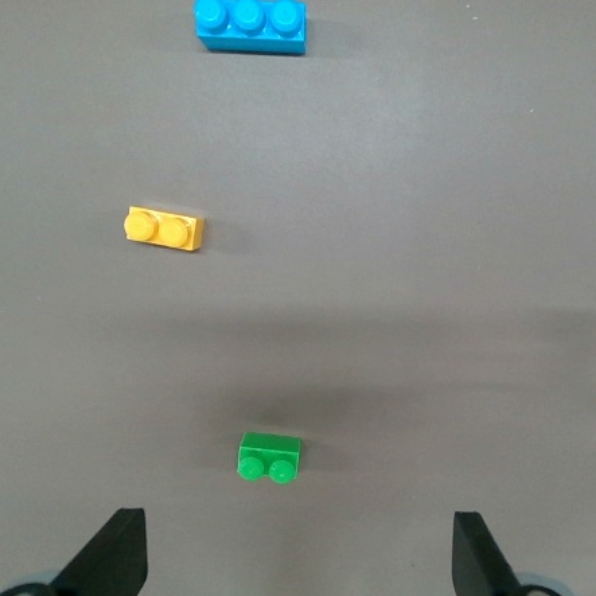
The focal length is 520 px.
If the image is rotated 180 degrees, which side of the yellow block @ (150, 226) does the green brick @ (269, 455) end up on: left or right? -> Left
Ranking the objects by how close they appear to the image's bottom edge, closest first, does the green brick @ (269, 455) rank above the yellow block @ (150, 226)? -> Yes
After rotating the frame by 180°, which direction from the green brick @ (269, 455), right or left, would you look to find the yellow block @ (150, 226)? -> Right
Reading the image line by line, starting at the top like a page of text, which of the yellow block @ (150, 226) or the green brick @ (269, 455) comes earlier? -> The yellow block
